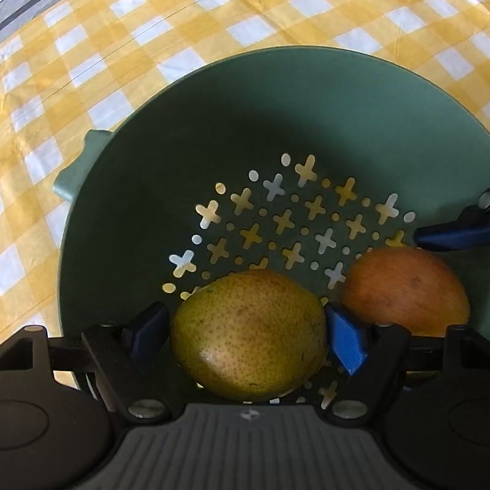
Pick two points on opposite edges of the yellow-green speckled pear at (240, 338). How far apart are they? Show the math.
Real size ≈ 6.4 cm
Endpoints: (174, 354), (326, 319)
Size in the image = √((326 − 174)² + (354 − 319)²) = 156 px
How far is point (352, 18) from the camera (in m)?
0.240
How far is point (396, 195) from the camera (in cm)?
18.8
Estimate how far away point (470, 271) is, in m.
0.145
